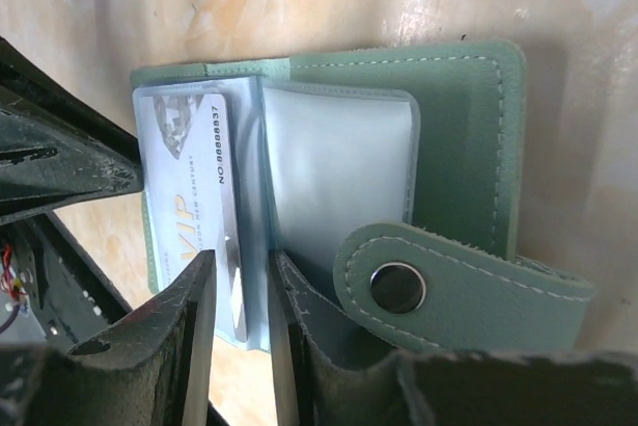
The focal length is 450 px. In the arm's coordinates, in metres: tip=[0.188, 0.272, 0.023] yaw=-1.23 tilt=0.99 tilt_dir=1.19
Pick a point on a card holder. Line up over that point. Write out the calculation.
Card holder: at (456, 122)
Spot straight below the gripper: (241, 259)
Gap right in the picture ~ 0.062 m
Gap up in the picture ~ 0.050 m
Picture right, in the arm's axes = (cos(yaw), sin(yaw)) = (cos(-1.23), sin(-1.23)) = (0.334, -0.942)
Picture up, in the arm's axes = (-sin(yaw), cos(yaw)) = (0.942, 0.334)
Move = gap right * picture right + gap up * picture up = 0.062 * (0.334, -0.942) + 0.050 * (0.942, 0.334) = (0.068, -0.042) m
Target = tip + move = (0.188, 0.272) + (0.068, -0.042) = (0.256, 0.230) m
Distance to move = sqrt(0.068**2 + (-0.042)**2) = 0.080 m
Lined up already (within 0.02 m)? 0.080 >= 0.02, so no
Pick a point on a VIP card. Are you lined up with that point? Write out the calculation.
VIP card: at (193, 184)
Spot straight below the gripper: (241, 259)
Gap right in the picture ~ -0.023 m
Gap up in the picture ~ 0.021 m
Picture right, in the arm's axes = (cos(yaw), sin(yaw)) = (cos(-1.23), sin(-1.23)) = (0.334, -0.942)
Picture up, in the arm's axes = (-sin(yaw), cos(yaw)) = (0.942, 0.334)
Move = gap right * picture right + gap up * picture up = -0.023 * (0.334, -0.942) + 0.021 * (0.942, 0.334) = (0.012, 0.029) m
Target = tip + move = (0.188, 0.272) + (0.012, 0.029) = (0.200, 0.301) m
Distance to move = sqrt(0.012**2 + 0.029**2) = 0.031 m
Lined up (within 0.02 m)? 0.031 >= 0.02, so no
